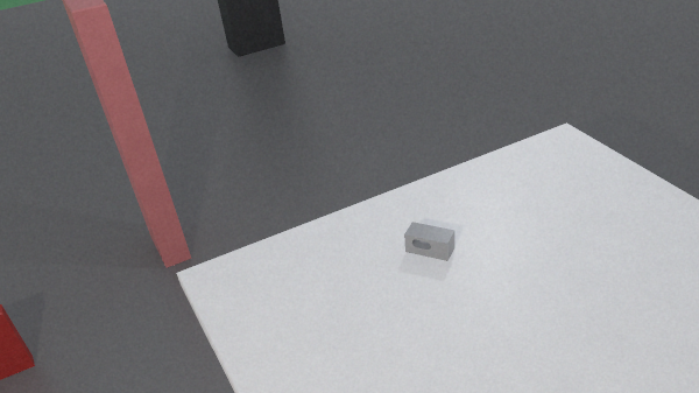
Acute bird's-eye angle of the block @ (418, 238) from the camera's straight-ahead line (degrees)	60
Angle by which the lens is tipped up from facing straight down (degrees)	55
